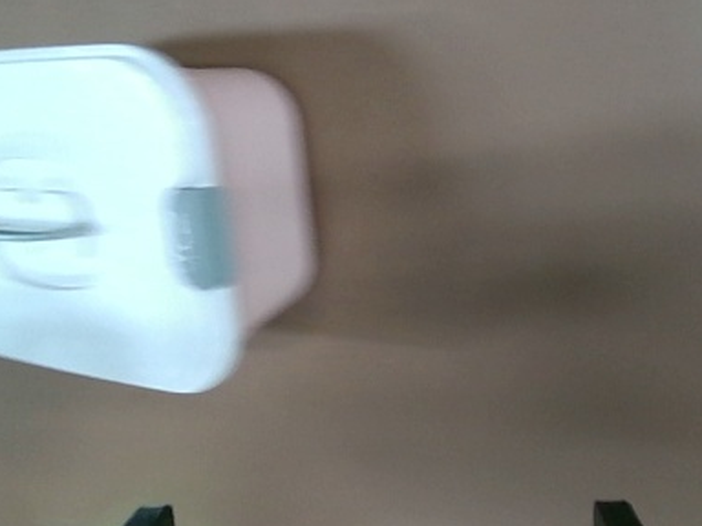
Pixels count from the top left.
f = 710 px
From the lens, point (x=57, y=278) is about 53 cm away.
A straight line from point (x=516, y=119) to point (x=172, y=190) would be 23 cm long.
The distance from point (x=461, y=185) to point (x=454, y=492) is 27 cm.
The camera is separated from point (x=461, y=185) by 51 cm.
